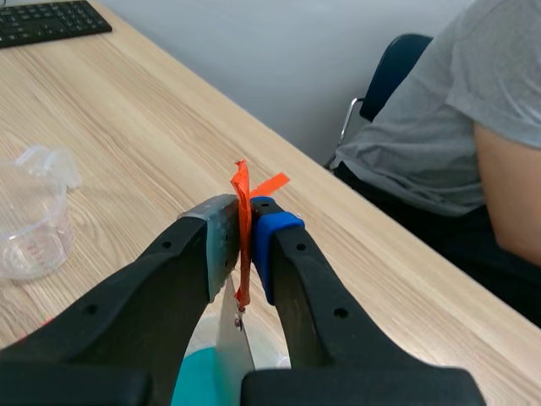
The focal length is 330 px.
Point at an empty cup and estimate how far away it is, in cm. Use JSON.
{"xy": [33, 211], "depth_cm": 36.8}
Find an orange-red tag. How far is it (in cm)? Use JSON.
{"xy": [242, 222], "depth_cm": 12.0}
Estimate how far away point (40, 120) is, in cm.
46.6
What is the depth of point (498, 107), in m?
0.465
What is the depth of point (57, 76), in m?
0.534
